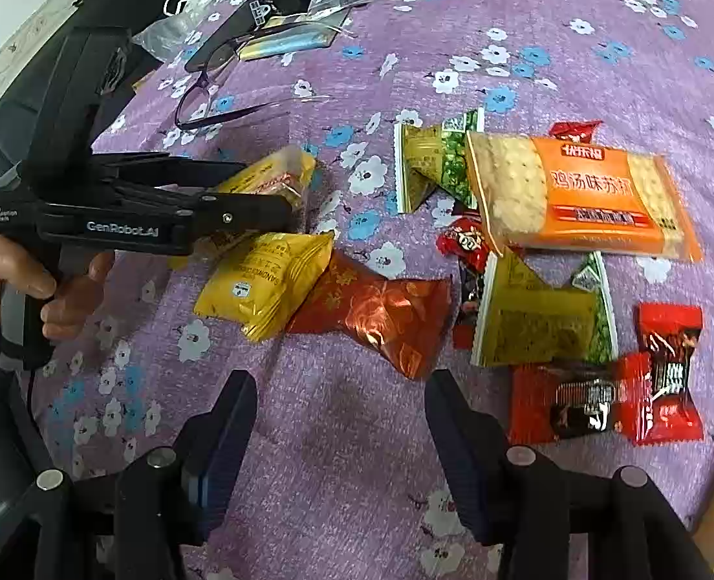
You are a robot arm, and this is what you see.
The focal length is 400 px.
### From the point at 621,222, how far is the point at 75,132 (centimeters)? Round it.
25 centimeters

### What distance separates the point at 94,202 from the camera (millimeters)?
145 millimeters

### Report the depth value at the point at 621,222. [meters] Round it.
0.15 meters

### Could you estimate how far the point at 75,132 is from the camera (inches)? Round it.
5 inches

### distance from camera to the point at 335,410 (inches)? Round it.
7 inches

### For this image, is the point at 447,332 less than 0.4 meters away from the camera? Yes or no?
yes

